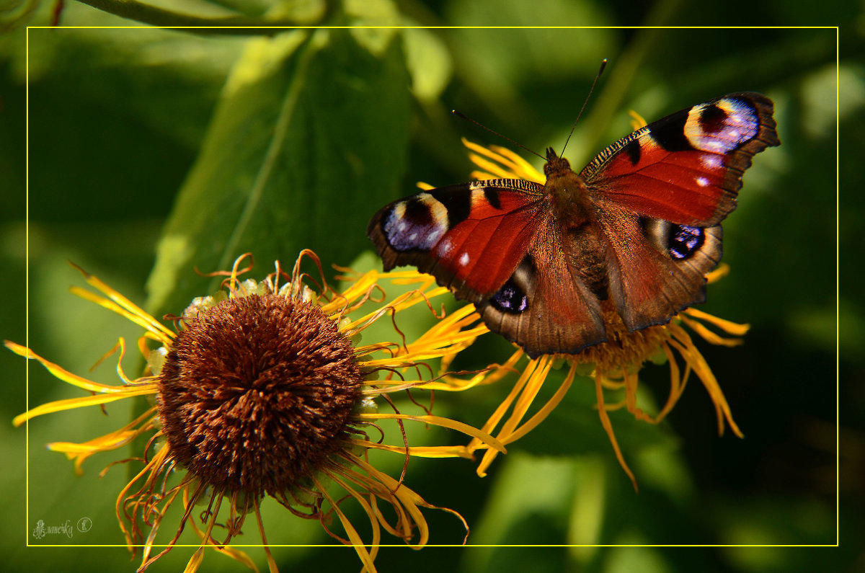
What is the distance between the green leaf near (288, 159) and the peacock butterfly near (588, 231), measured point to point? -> 4.8 cm
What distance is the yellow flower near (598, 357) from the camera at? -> 12.8 cm
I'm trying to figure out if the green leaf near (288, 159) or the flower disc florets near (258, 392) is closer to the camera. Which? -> the flower disc florets
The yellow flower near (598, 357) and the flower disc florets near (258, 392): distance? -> 4.6 cm
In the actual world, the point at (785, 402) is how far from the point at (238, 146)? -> 10.5 cm
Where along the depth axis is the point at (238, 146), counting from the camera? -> 14.4 cm
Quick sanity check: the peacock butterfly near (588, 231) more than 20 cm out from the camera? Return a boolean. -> false
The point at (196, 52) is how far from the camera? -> 17.0 cm
